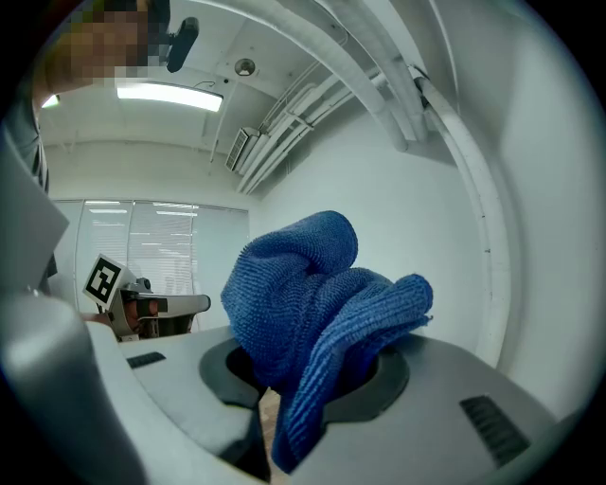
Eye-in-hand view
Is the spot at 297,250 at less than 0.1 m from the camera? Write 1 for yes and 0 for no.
1
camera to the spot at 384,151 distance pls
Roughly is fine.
About 1.1 m.
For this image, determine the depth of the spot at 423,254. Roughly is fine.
About 0.9 m.
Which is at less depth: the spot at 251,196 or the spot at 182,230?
The spot at 182,230.
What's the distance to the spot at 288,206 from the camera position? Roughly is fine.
About 2.2 m.
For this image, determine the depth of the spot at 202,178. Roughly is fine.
About 2.3 m.
